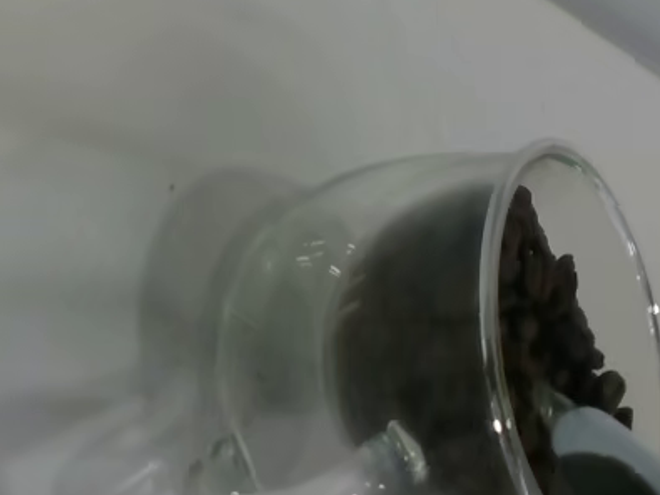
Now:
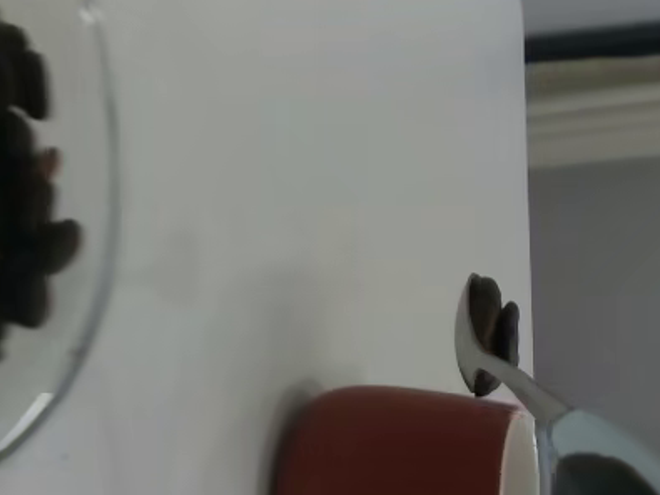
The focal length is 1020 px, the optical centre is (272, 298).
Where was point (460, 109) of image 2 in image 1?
out of view
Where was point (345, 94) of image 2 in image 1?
out of view
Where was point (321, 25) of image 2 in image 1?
out of view
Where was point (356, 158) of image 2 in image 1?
out of view
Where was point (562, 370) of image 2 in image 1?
out of view
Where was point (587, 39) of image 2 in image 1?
out of view
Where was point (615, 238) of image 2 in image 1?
out of view
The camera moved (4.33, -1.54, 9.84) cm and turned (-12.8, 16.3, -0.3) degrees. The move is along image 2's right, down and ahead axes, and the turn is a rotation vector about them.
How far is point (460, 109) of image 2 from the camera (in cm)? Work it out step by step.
Same point in image 1: out of view, so can't triangulate
Estimated depth ≈ 67.9 cm
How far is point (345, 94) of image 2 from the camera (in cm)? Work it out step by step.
Same point in image 1: out of view, so can't triangulate
Estimated depth ≈ 47.9 cm
